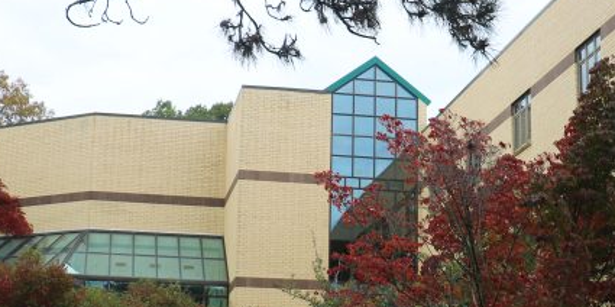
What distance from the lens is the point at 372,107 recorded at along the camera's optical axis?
43479 mm

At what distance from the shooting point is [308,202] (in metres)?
41.3

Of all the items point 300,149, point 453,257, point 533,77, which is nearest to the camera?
point 453,257

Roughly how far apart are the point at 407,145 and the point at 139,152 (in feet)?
98.7

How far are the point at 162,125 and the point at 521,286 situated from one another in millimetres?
32157

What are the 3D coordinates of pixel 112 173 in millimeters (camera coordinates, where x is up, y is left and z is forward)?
(-682, 6679, 43410)

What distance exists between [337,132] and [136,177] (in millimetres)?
7117

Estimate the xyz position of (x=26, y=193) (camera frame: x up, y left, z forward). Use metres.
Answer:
(-1.40, 9.77, 44.34)

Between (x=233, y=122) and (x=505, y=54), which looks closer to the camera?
(x=505, y=54)

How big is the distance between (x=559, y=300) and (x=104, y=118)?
32.8 meters

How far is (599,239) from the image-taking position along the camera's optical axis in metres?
12.6

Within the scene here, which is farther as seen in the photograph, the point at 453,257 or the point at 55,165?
the point at 55,165

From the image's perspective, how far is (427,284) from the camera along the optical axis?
14.0 m

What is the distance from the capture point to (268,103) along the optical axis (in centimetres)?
4202

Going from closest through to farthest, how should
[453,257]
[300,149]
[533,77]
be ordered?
[453,257]
[533,77]
[300,149]

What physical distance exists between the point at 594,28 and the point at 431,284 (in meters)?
14.5

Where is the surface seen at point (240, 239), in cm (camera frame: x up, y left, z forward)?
(-277, 212, 4026)

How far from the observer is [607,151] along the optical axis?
40.8 ft

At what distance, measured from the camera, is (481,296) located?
13.3 metres

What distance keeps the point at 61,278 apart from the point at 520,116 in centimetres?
1258

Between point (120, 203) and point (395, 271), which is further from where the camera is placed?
point (120, 203)

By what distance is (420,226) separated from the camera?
14.6 meters

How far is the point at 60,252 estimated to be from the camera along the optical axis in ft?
134
